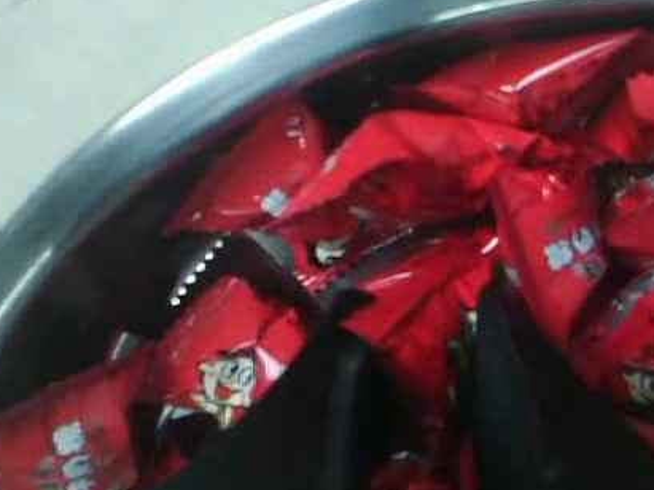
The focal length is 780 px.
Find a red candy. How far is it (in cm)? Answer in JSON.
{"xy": [249, 186], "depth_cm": 11.6}
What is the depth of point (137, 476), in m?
0.136
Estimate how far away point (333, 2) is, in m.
0.104
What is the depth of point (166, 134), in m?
0.105
